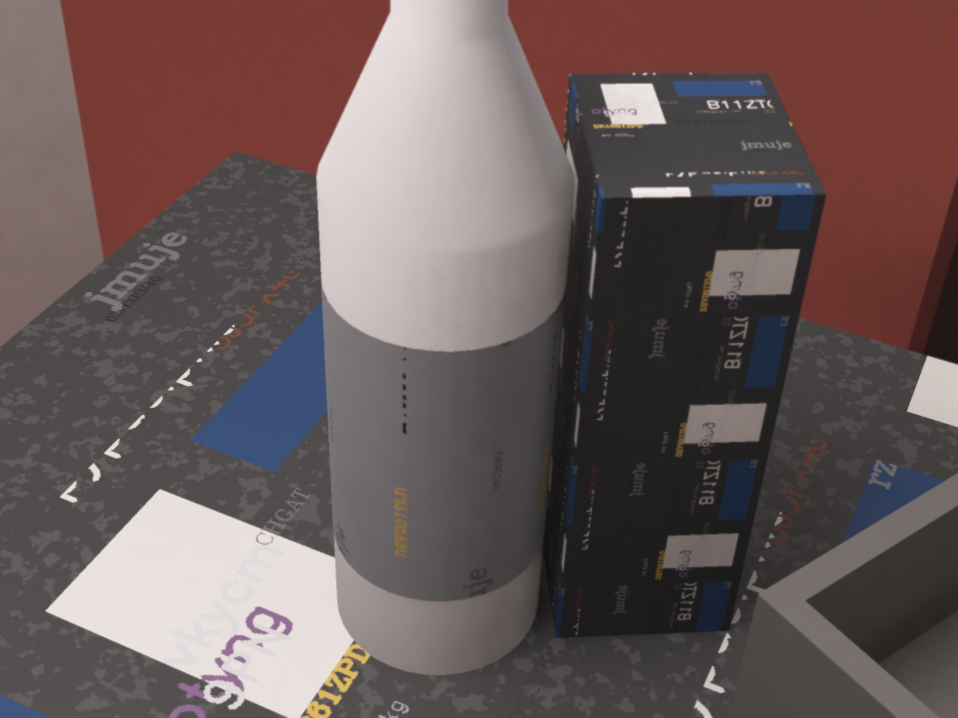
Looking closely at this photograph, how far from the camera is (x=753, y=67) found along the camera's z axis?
2.81 meters

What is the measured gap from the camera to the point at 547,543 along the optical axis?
53.9cm

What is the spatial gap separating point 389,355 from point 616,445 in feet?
0.29

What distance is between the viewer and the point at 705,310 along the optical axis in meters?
0.43

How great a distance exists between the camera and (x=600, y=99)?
1.442 feet

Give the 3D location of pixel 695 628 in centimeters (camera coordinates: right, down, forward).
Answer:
(8.0, 10.0, 52.3)

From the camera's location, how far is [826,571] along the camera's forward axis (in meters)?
0.45

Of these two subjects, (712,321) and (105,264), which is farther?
(105,264)

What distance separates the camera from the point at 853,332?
7.082 feet

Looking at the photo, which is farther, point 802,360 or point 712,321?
point 802,360

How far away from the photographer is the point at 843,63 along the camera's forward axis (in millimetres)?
2833

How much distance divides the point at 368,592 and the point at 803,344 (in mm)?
269

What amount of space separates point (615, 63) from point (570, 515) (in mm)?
2420

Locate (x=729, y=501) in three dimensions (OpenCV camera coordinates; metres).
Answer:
(0.085, 0.048, 0.481)

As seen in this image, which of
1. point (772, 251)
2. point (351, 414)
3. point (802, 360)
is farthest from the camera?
point (802, 360)

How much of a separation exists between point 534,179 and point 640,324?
2.46 inches

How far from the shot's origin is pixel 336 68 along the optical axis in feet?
9.02
